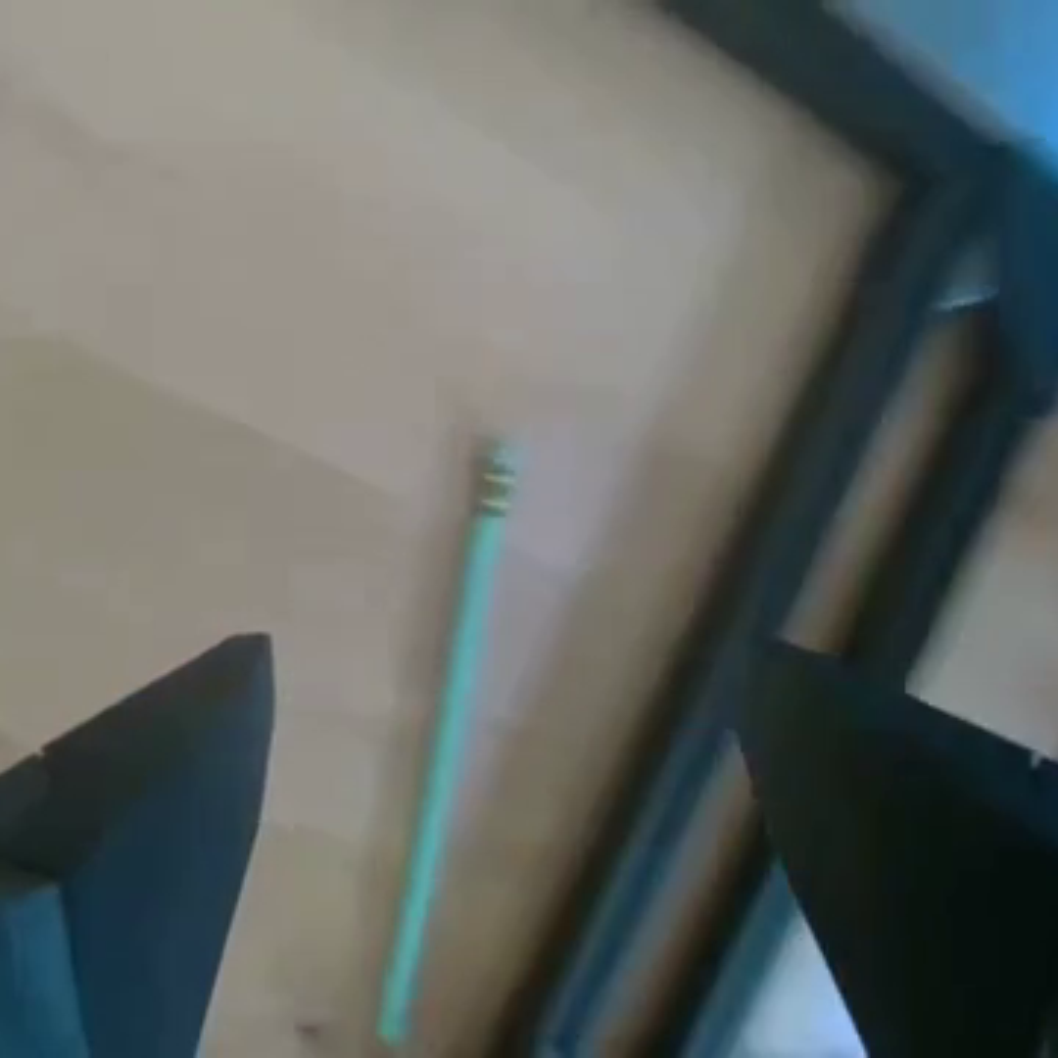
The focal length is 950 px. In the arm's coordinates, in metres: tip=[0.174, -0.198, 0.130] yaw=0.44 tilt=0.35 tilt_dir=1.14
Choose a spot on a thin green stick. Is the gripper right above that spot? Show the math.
Thin green stick: at (442, 747)
Going straight down, the gripper lands at: (327, 524)
Offset right in the picture ≈ 0.031 m
Offset up in the picture ≈ -0.062 m
Picture right, in the arm's axes = (cos(yaw), sin(yaw)) = (cos(0.44), sin(0.44)) = (0.905, 0.426)
Picture up, in the arm's axes = (-sin(yaw), cos(yaw)) = (-0.426, 0.905)
Move = offset right × picture right + offset up × picture up = 0.031 × (0.905, 0.426) + (-0.062) × (-0.426, 0.905) = (0.054, -0.043) m
New position = tip + move = (0.174, -0.198) + (0.054, -0.043) = (0.228, -0.241) m
Length of the move = √(0.054² + (-0.043)²) = 0.069 m
Lined up (within 0.02 m)? 0.069 ≥ 0.02, so no
